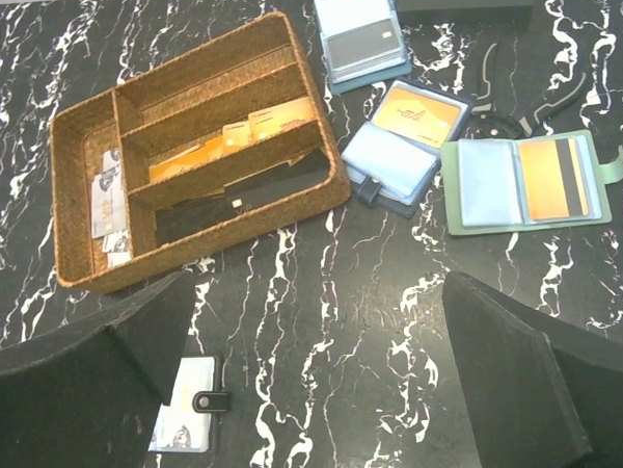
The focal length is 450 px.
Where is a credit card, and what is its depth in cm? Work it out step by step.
Pixel: (557, 198)
Opposite edges: (524, 183), (580, 175)
Size in the image = sqrt((580 - 524)^2 + (183 - 175)^2) = 57 px
Real size ≈ 5.6 cm
Distance = focal length * real size / size in the image = 450 * 5.6 / 57 = 44.2 cm
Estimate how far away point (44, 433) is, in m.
0.075
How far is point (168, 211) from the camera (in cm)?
57.8
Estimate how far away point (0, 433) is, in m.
0.066
